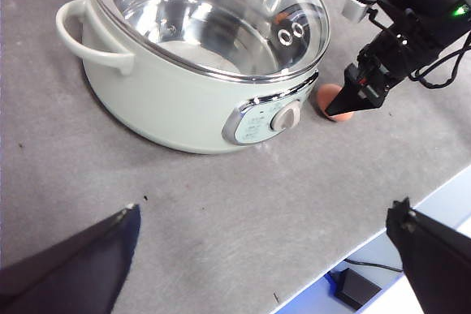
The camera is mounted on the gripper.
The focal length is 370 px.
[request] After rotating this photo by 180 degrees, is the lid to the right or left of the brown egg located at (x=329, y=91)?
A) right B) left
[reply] A)
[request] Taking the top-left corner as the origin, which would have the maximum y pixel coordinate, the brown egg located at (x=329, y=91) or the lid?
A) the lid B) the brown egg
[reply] B)
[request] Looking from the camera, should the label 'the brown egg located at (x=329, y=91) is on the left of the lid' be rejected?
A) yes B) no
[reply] A)
